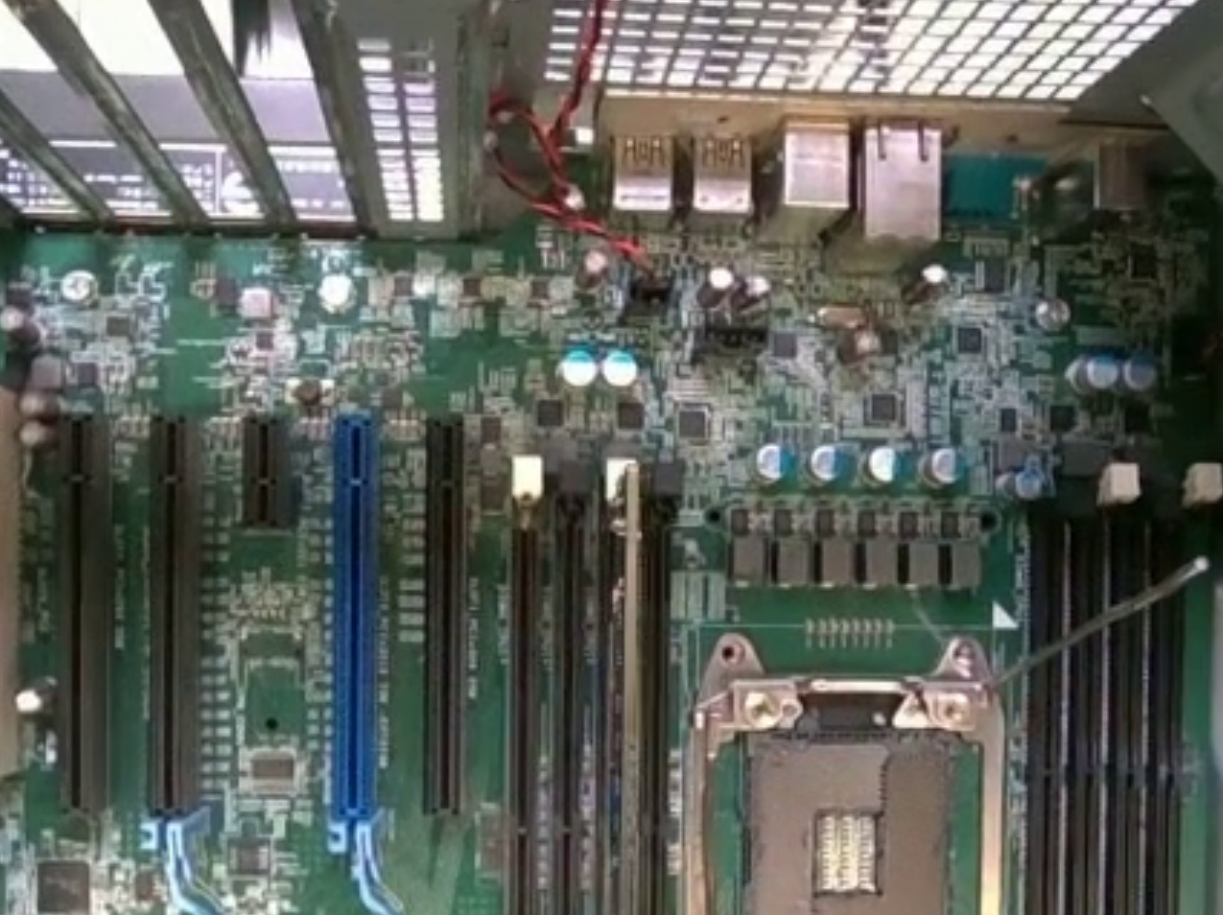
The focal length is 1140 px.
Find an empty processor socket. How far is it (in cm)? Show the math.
Location: (850, 835)
Endpoints: (749, 856), (945, 856)
Size in the image = 945 - 749 = 196 px
True size: about 4.8 cm
Distance = focal length * true size / size in the image = 1140 * 4.8 / 196 = 27.9 cm
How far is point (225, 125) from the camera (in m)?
0.20
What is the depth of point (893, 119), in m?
0.24
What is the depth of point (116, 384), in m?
0.26
